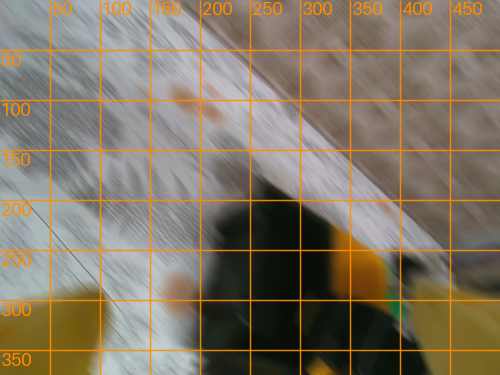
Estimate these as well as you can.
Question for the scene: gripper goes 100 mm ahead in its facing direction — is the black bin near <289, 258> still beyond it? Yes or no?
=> yes
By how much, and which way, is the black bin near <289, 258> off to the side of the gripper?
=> 45 mm right
